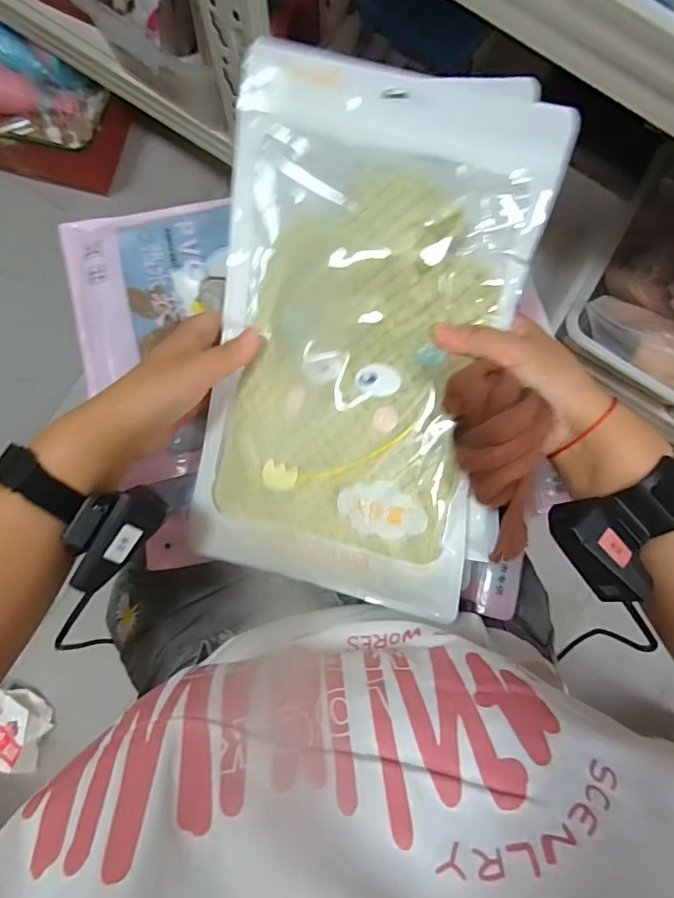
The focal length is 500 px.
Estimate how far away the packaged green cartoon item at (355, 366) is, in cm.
33.5
